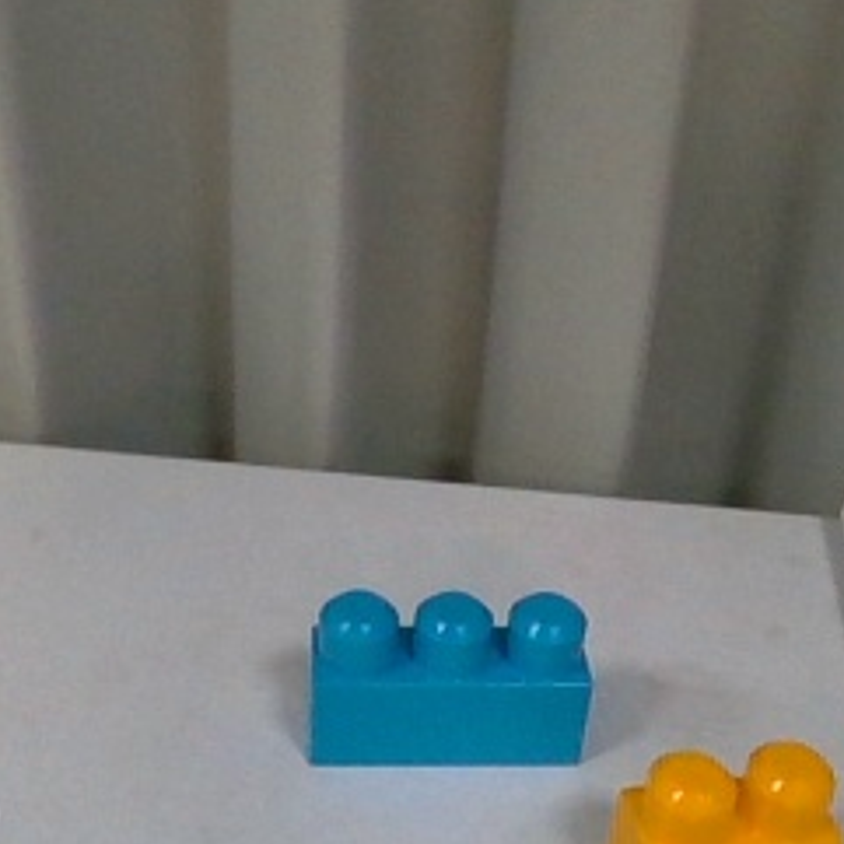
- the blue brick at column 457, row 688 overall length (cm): 9.5
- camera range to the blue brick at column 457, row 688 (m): 0.480
